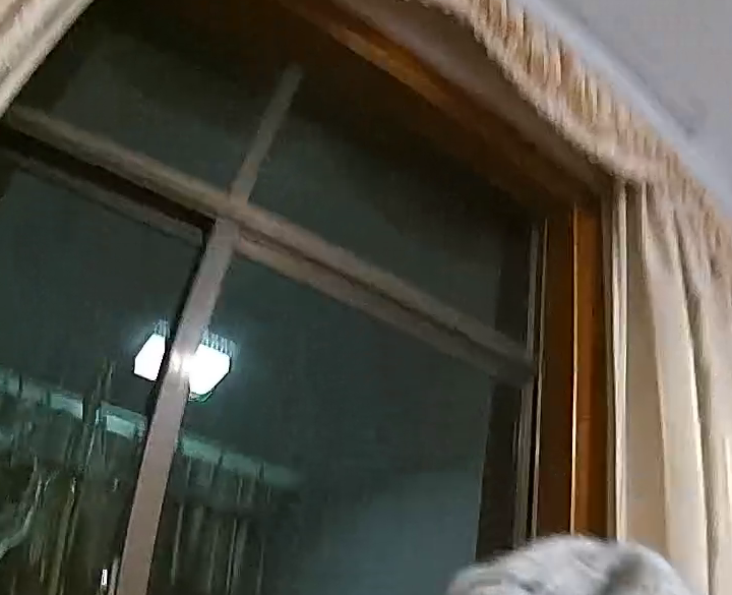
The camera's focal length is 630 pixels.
What distance separates the fringed valance located at <460, 6> from the camera? A rough figure will do.
1.2 meters
Depth to the point at <217, 242>, please. A rough figure will do.
1.0 meters
Report the depth value at the point at <323, 166>. A rough figure will do.
1.2 meters
Say the depth of the point at <343, 35>. A rough figure will do.
1.2 meters
Say which is more distant from the camera: the point at <628, 178> or the point at <555, 489>.
the point at <628, 178>
what's the real distance the fringed valance located at <460, 6> to the point at <628, 178>
A rough figure will do.
0.6 meters
Depth to the point at <642, 178>, please. A rough figure will do.
1.4 meters
Depth to the point at <211, 178>, please. A rough figure will do.
1.1 meters
